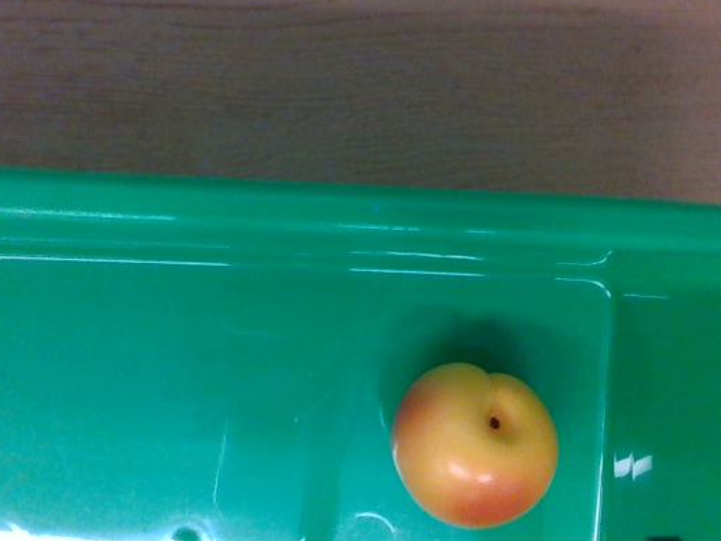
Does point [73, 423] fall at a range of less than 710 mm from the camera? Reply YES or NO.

YES

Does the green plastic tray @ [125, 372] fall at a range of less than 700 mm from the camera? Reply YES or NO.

YES

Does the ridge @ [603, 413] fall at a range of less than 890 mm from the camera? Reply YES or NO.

YES

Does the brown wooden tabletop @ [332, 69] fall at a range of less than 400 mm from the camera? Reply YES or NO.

YES

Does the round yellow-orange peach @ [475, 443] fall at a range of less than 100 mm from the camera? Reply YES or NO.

NO

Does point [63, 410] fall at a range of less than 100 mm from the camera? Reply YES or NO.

NO

